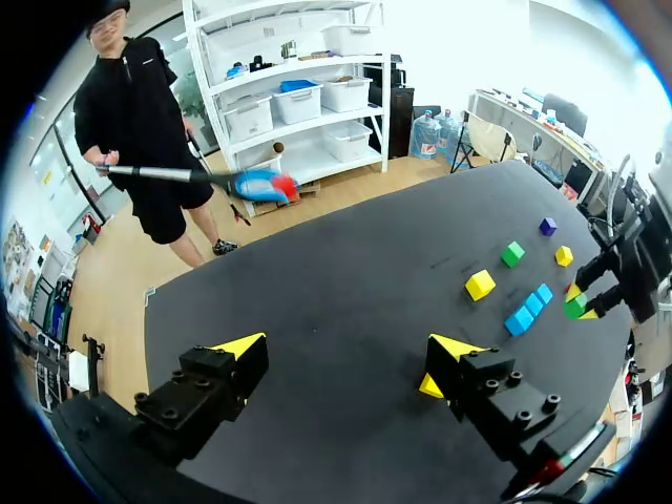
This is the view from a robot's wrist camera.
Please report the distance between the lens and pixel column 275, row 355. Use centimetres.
~25.9 centimetres
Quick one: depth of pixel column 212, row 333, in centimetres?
~27.5 centimetres
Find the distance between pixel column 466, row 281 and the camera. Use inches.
~12.1 inches
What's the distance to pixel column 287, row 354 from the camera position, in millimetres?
~260 millimetres
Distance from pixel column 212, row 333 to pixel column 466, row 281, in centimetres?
~39.8 centimetres
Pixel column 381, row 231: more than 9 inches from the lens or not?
Yes
